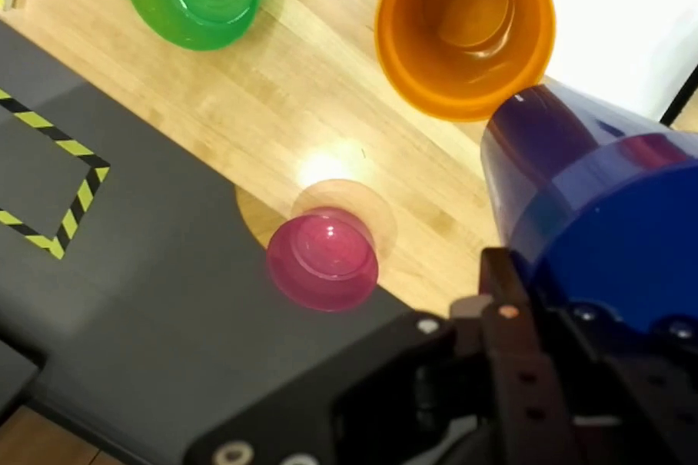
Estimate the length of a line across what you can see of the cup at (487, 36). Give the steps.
Actual span ≈ 9.1 cm
Edges: (375, 36), (554, 36)
Apparent span = 554 − 375 = 179 px
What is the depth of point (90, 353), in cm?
221.1
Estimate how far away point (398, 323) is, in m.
0.12
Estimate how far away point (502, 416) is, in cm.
8.6
